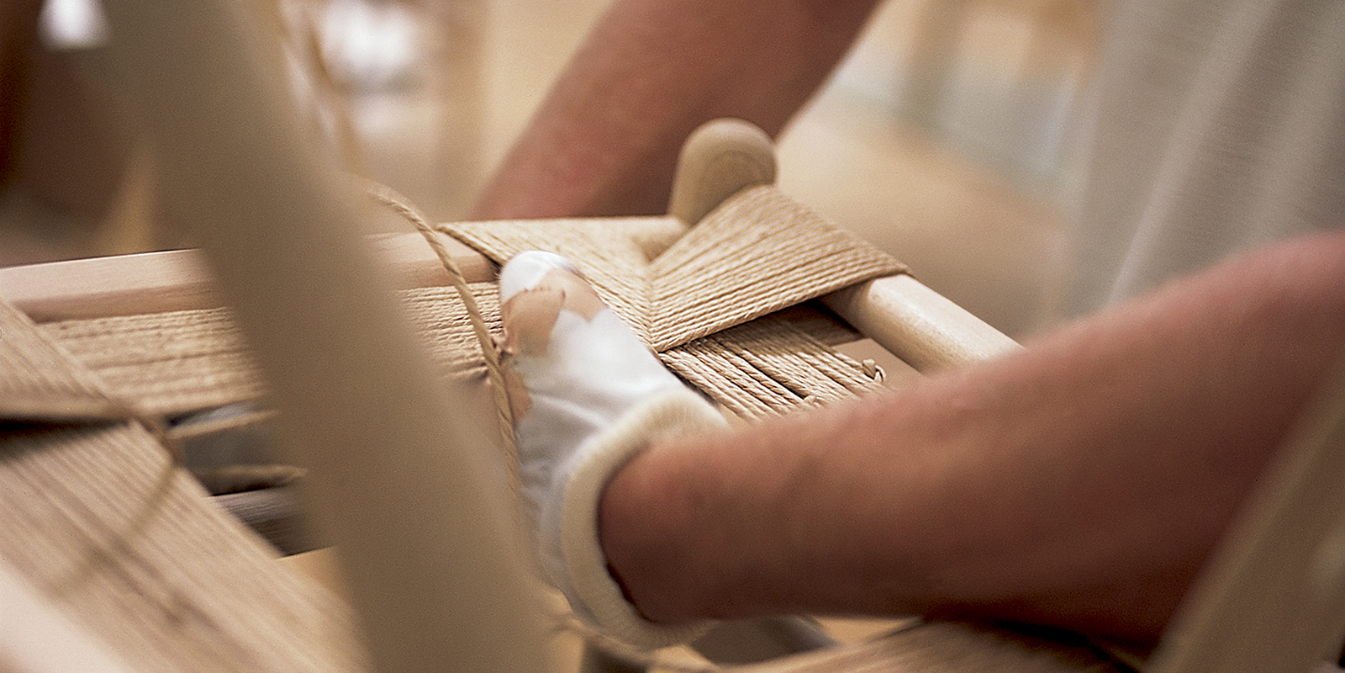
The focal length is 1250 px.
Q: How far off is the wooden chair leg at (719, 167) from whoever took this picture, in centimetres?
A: approx. 55.4 cm
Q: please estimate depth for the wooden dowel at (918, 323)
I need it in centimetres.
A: approx. 48.4 cm
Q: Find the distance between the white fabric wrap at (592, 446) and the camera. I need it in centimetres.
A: approx. 38.4 cm
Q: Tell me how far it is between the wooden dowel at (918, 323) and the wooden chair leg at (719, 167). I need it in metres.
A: approx. 0.123 m
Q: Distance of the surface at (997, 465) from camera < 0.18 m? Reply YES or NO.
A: NO
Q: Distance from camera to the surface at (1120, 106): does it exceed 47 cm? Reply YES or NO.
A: YES
